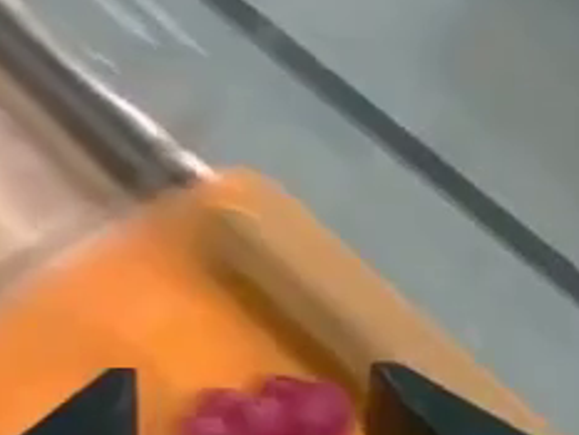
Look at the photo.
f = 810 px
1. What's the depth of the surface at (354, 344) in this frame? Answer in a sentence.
From where the picture was taken, the surface at (354, 344) is about 1.0 feet away.
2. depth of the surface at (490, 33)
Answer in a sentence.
From the lens, the surface at (490, 33) is about 7.1 feet away.
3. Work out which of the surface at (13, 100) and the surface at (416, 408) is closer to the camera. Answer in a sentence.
Between the surface at (13, 100) and the surface at (416, 408), the one that comes first in depth is the surface at (416, 408).
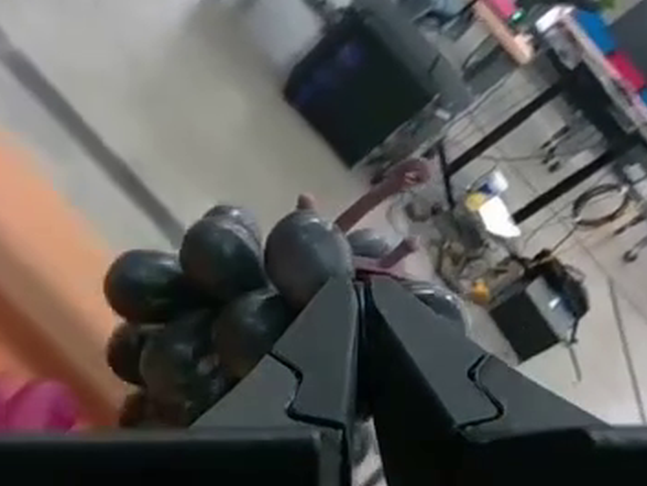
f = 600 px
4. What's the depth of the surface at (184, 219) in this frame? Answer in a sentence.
From where the picture was taken, the surface at (184, 219) is about 5.6 feet away.
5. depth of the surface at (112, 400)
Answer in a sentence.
From the lens, the surface at (112, 400) is about 0.7 feet away.
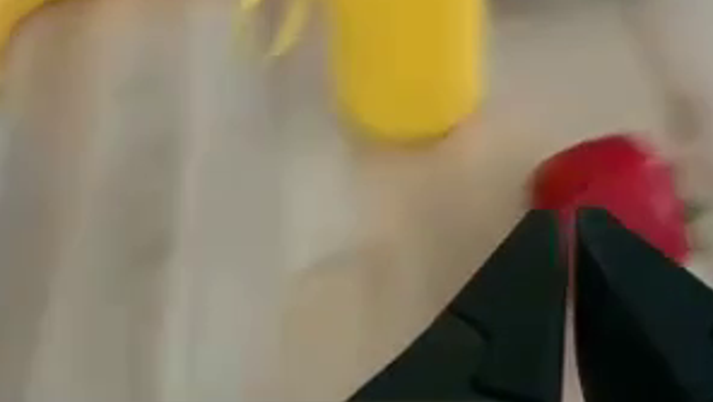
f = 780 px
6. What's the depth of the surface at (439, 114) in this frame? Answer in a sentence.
From where the picture was taken, the surface at (439, 114) is about 1.2 feet away.
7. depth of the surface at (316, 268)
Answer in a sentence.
From the lens, the surface at (316, 268) is about 1.1 feet away.
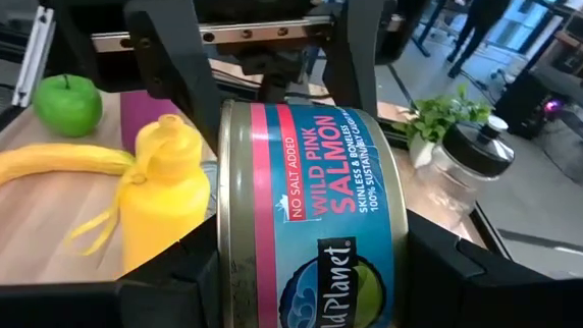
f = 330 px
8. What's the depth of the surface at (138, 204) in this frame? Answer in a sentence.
From where the picture was taken, the surface at (138, 204) is about 0.8 feet away.
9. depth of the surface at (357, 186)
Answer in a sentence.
From the lens, the surface at (357, 186) is about 0.3 feet away.
